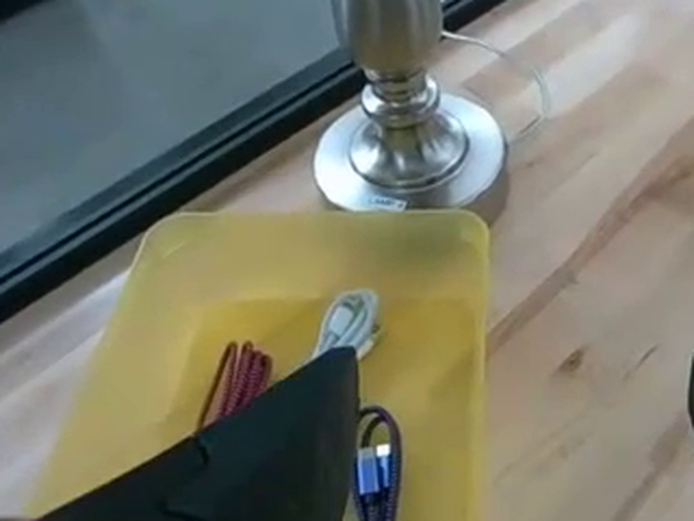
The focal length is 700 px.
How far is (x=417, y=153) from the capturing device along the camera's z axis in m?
0.428

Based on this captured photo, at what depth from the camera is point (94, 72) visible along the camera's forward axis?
2349 millimetres

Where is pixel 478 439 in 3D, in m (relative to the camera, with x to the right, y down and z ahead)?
(0.067, 0.091, 0.352)

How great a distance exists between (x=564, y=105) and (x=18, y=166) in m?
1.919

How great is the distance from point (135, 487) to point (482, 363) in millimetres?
320

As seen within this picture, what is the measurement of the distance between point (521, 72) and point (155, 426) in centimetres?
36.5

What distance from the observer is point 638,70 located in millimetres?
516

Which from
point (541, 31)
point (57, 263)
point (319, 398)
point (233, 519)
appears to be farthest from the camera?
point (541, 31)

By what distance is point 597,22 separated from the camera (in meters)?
0.565

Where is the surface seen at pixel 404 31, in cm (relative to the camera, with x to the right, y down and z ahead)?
(3.1, -12.0, 36.7)

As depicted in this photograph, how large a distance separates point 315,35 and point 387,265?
2016 millimetres

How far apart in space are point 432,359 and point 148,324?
151mm

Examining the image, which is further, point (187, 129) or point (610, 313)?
point (187, 129)

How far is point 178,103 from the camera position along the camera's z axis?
216.5cm

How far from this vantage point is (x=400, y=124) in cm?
42.0

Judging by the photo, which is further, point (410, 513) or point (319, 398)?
point (410, 513)

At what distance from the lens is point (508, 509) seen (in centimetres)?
32.7

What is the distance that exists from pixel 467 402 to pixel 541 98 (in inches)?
10.26

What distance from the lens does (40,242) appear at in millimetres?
491

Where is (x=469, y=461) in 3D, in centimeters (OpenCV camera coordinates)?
(6.2, 10.0, 34.6)

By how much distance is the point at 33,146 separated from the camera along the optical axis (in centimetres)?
214.3

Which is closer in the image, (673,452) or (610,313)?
(673,452)

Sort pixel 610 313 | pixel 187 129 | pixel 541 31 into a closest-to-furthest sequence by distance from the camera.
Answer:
pixel 610 313 < pixel 541 31 < pixel 187 129
